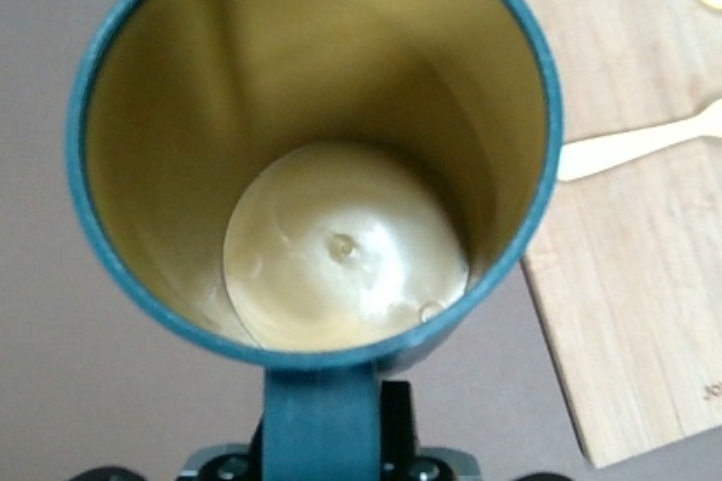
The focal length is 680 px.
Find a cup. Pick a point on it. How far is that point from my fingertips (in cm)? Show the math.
Where the fingertips would meet: pixel (343, 445), depth ≈ 16.4 cm
Cup: pixel (316, 121), depth ≈ 18.4 cm
Ahead = object depth - fingertip depth = 18.4 - 16.4 = 2.0 cm
Right of the fingertips ≈ -0.8 cm
Down from the fingertips ≈ -8.1 cm
Distance = √(ahead² + right² + down²) = √(2.0² + (-0.8)² + (-8.1)²) = 8.4 cm
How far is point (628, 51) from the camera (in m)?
0.44
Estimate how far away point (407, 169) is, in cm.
19.8
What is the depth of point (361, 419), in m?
0.11
